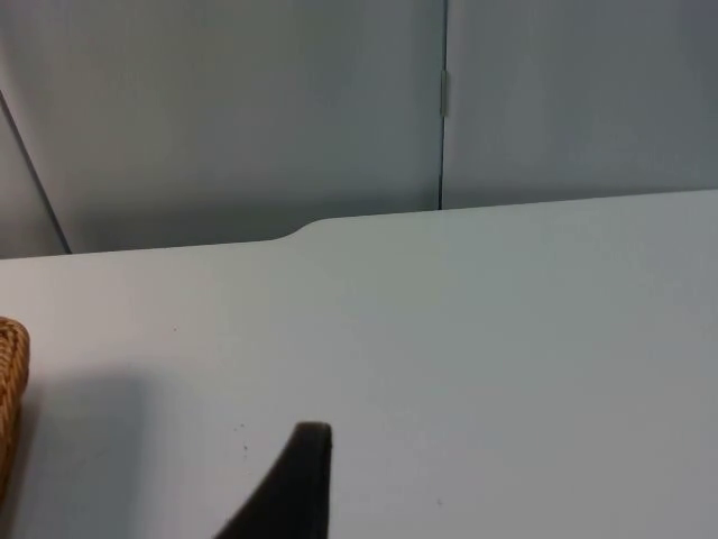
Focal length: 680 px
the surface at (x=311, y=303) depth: 61 cm
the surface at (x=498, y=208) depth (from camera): 71 cm
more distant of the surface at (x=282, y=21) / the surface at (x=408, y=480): the surface at (x=282, y=21)
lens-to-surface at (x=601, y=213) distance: 69 cm
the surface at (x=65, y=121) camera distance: 67 cm
